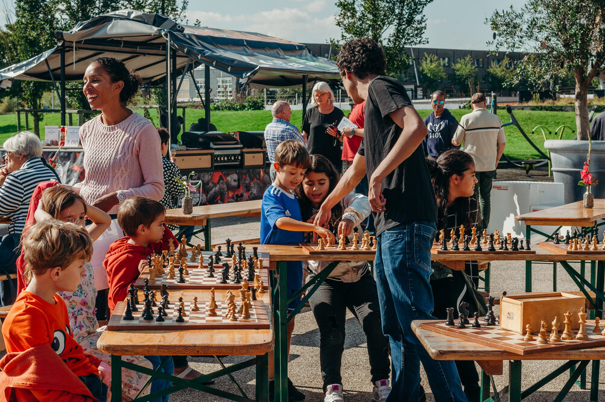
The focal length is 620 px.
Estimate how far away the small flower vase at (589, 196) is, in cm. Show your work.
Edges: (588, 185), (588, 208)
True size ≈ 22.5 cm
Apparent size = 208 − 185 = 23 px
Depth = focal length × true size ÷ apparent size = 620 × 22.5 ÷ 23 = 606.5 cm
